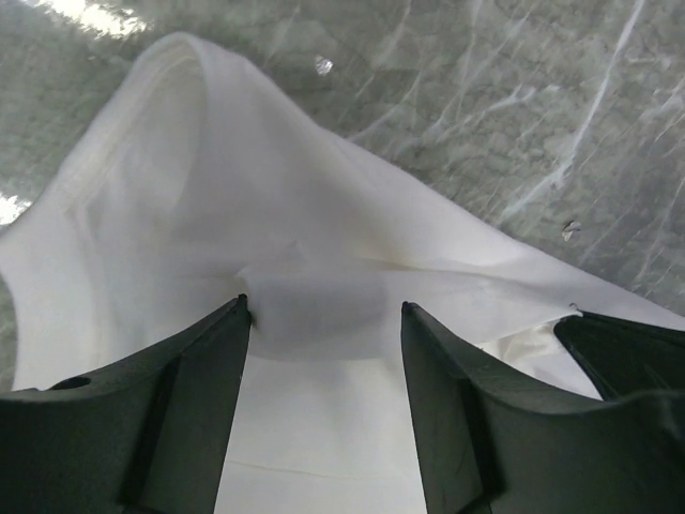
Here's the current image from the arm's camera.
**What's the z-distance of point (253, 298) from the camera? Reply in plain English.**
From where the picture was taken, point (253, 298) is about 16.4 cm away.

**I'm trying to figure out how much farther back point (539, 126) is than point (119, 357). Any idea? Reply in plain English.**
Point (539, 126) is more remote from the camera than point (119, 357) by 3.7 cm.

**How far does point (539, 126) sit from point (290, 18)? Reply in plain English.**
Between point (290, 18) and point (539, 126), the distance is 13.4 cm.

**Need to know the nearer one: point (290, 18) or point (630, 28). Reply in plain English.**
Point (290, 18) and point (630, 28) differ in depth, and the closer of them is point (290, 18).

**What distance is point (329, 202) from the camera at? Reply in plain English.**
The depth at point (329, 202) is 17.5 cm.

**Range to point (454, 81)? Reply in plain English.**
From the viewpoint of this photo, point (454, 81) is 18.2 cm away.

